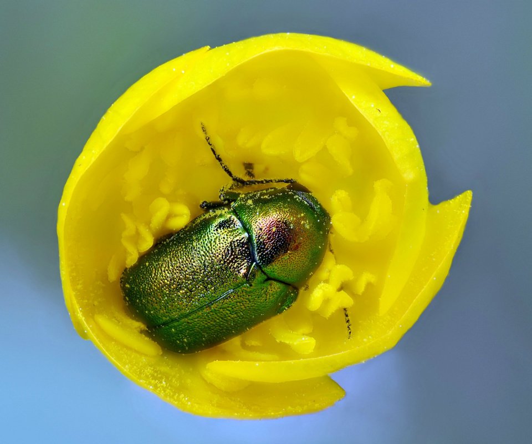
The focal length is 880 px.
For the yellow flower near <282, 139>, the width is 1.2 centimeters.
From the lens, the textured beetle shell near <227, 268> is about 2.7 centimeters away.
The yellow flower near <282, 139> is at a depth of 2.8 centimeters.
